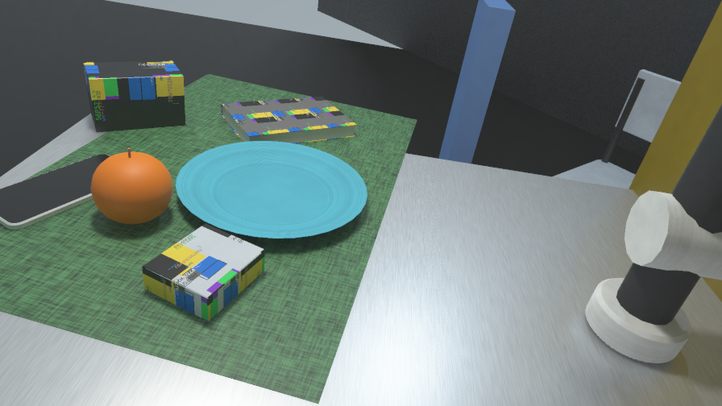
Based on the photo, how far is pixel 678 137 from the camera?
2.311ft

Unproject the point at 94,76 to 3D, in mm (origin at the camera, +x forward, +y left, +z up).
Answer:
(671, 356, 168)

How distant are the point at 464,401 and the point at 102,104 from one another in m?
0.598

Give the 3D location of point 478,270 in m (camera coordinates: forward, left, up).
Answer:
(0.563, -0.131, -0.075)

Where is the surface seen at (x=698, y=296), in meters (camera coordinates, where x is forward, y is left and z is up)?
(0.582, -0.390, -0.108)

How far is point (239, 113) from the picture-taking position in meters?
0.776

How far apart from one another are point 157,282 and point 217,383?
0.114 metres

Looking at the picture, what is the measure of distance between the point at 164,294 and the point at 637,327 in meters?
0.435

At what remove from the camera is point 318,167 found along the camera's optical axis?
68.8 cm

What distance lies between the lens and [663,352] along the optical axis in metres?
0.467

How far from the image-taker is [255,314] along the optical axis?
1.504 ft

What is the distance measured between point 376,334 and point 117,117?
49.7 cm

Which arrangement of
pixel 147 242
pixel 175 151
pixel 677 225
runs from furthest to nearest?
pixel 175 151 → pixel 147 242 → pixel 677 225

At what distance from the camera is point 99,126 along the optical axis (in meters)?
0.702

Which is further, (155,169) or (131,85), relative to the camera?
(131,85)

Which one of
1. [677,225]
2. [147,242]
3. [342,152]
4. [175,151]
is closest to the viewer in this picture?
[677,225]

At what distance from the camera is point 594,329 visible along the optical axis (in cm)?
49.9

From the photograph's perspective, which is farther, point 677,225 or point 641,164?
point 641,164

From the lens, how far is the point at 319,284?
0.505m

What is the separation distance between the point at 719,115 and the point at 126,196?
0.529 meters

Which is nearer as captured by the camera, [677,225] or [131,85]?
[677,225]

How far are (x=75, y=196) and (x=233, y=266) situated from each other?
22.6 centimetres

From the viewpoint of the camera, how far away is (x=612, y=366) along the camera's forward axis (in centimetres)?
46.9
